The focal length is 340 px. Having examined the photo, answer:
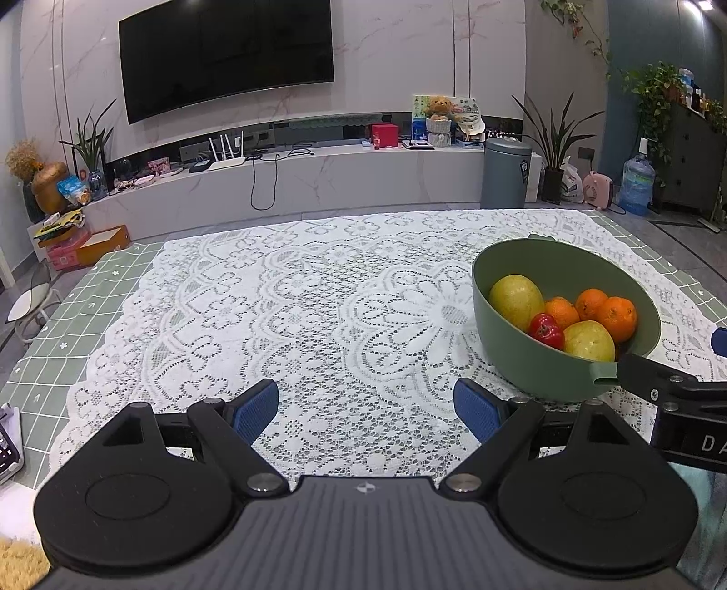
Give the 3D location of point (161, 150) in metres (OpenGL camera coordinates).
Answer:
(-1.258, 0.941, -1.663)

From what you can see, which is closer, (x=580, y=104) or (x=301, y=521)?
(x=301, y=521)

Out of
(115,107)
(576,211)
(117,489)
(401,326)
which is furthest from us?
(115,107)

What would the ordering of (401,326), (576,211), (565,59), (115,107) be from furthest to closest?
1. (565,59)
2. (115,107)
3. (576,211)
4. (401,326)

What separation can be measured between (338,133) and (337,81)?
327mm

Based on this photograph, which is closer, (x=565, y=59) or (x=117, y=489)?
(x=117, y=489)

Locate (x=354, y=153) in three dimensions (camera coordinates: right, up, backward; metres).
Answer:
(-0.054, 0.753, -1.592)

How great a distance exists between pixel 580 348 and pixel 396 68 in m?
1.873

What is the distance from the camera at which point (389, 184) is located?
1704 mm

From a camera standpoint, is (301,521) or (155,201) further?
(155,201)

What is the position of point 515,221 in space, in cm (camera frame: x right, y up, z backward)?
(28.7, 15.7, -59.1)

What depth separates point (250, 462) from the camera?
6.6cm

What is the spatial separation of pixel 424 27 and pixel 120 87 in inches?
70.89

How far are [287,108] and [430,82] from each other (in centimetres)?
82.3

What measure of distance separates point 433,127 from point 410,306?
5.448 ft

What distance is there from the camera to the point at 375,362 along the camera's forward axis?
0.320m

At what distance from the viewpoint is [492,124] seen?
1788mm

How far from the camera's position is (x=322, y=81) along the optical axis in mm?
1491

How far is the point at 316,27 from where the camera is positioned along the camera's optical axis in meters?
1.296

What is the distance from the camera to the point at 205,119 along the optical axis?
1560 millimetres

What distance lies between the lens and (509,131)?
5.983ft

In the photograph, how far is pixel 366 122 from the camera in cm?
176.7

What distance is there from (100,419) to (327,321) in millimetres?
277
